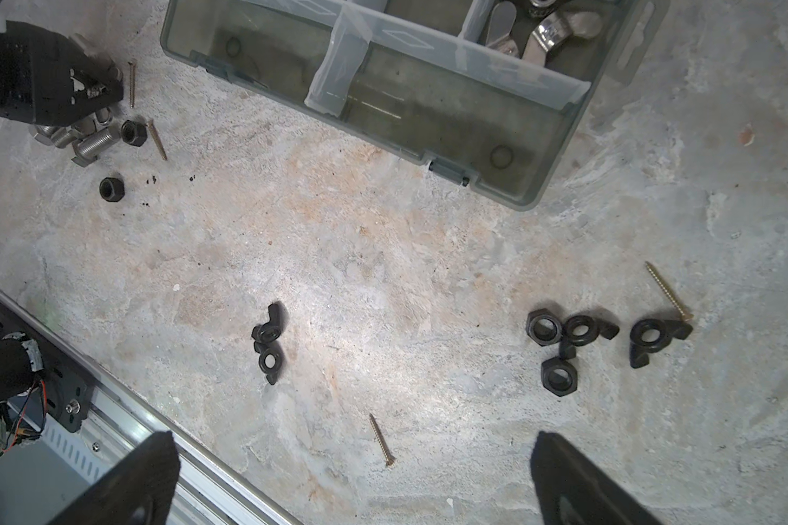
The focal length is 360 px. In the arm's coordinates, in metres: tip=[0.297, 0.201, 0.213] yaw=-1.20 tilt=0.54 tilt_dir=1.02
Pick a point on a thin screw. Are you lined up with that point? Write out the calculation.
Thin screw: pixel (685, 316)
Going straight down, the gripper lands at: (435, 304)
Offset right in the picture ≈ 0.154 m
Offset up in the picture ≈ 0.004 m
Picture right, in the arm's axes = (cos(yaw), sin(yaw)) = (cos(-1.20), sin(-1.20)) = (0.362, -0.932)
Picture up, in the arm's axes = (-sin(yaw), cos(yaw)) = (0.932, 0.362)
Move = offset right × picture right + offset up × picture up = 0.154 × (0.362, -0.932) + 0.004 × (0.932, 0.362) = (0.059, -0.142) m
Goal = tip + move = (0.297, 0.201) + (0.059, -0.142) = (0.356, 0.059) m
Length of the move = √(0.059² + (-0.142)²) = 0.154 m
Lined up (within 0.02 m)? 0.154 ≥ 0.02, so no
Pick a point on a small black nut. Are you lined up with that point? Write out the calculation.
Small black nut: pixel (111, 188)
Going straight down, the gripper lands at: (435, 304)
Offset right in the picture ≈ -0.317 m
Offset up in the picture ≈ 0.094 m
Picture right, in the arm's axes = (cos(yaw), sin(yaw)) = (cos(-1.20), sin(-1.20)) = (0.362, -0.932)
Picture up, in the arm's axes = (-sin(yaw), cos(yaw)) = (0.932, 0.362)
Move = offset right × picture right + offset up × picture up = -0.317 × (0.362, -0.932) + 0.094 × (0.932, 0.362) = (-0.027, 0.329) m
Goal = tip + move = (0.297, 0.201) + (-0.027, 0.329) = (0.270, 0.530) m
Length of the move = √((-0.027)² + 0.329²) = 0.330 m
Lined up (within 0.02 m)? 0.330 ≥ 0.02, so no
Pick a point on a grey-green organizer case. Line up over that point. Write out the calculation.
Grey-green organizer case: pixel (408, 84)
Going straight down, the gripper lands at: (435, 304)
Offset right in the picture ≈ -0.020 m
Offset up in the picture ≈ 0.157 m
Picture right, in the arm's axes = (cos(yaw), sin(yaw)) = (cos(-1.20), sin(-1.20)) = (0.362, -0.932)
Picture up, in the arm's axes = (-sin(yaw), cos(yaw)) = (0.932, 0.362)
Move = offset right × picture right + offset up × picture up = -0.020 × (0.362, -0.932) + 0.157 × (0.932, 0.362) = (0.139, 0.075) m
Goal = tip + move = (0.297, 0.201) + (0.139, 0.075) = (0.436, 0.276) m
Length of the move = √(0.139² + 0.075²) = 0.158 m
Lined up before the move (within 0.02 m)? 0.158 ≥ 0.02, so no
